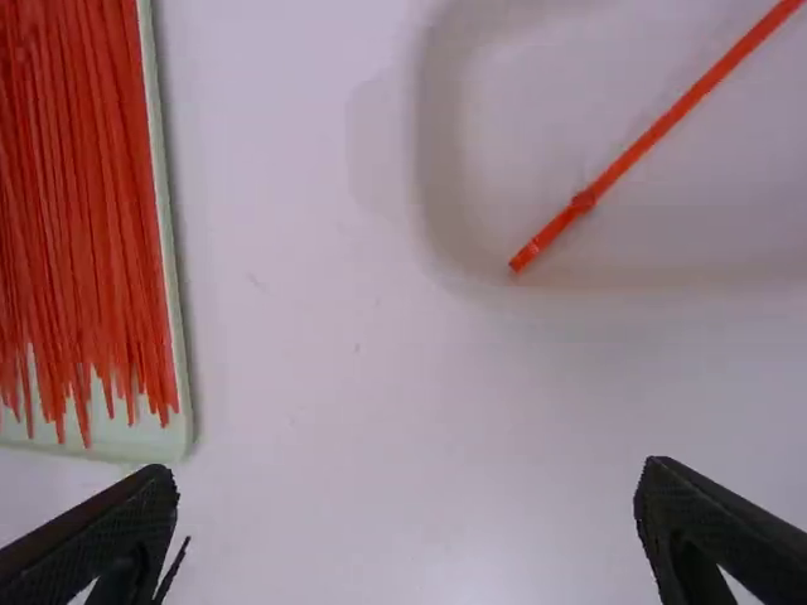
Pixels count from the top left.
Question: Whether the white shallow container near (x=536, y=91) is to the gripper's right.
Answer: yes

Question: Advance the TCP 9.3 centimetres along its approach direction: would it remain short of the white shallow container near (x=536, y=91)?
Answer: yes

